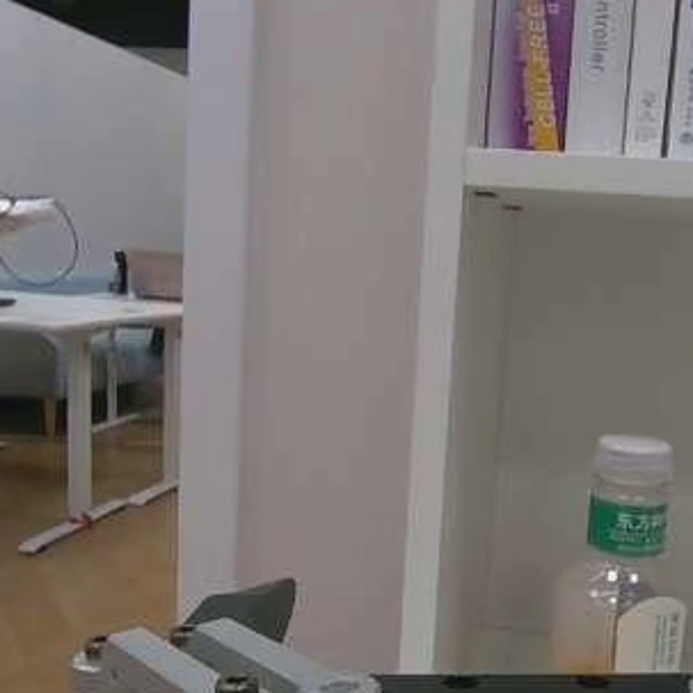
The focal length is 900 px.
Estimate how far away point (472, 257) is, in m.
0.48
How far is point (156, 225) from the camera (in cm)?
577.0
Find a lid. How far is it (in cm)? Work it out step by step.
Pixel: (627, 458)
Edge pixels: (595, 459), (671, 459)
Span in pixels = 671 - 595 = 76 px
Physical span ≈ 3.8 cm
Distance = focal length × physical span / span in pixels = 900 × 3.8 / 76 = 45.0 cm
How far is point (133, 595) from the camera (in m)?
2.54
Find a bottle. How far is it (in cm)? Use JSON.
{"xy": [618, 623], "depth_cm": 45.6}
